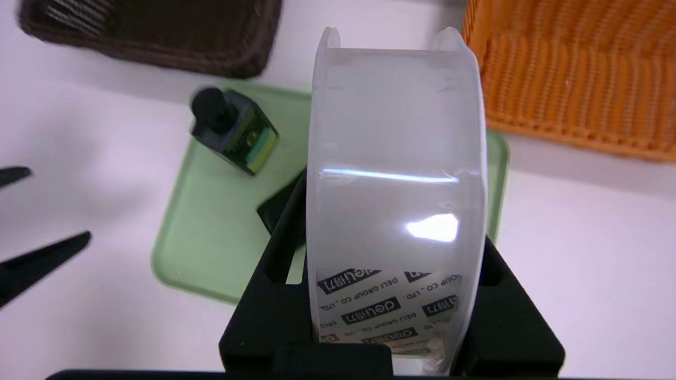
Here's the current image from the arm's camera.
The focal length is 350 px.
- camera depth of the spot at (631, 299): 35.4 cm
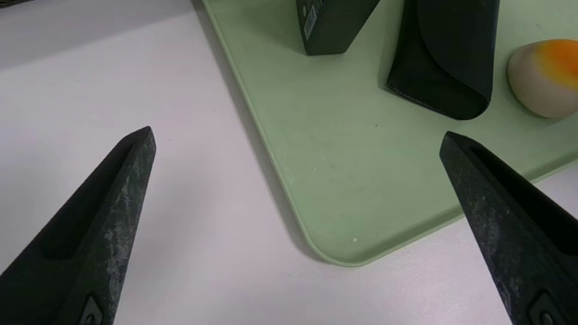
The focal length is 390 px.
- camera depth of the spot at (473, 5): 29.0 cm
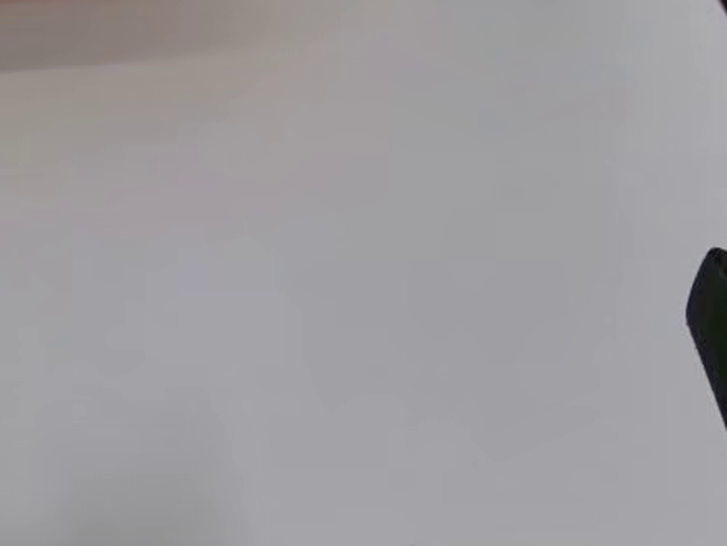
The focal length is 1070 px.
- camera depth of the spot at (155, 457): 32.4 cm
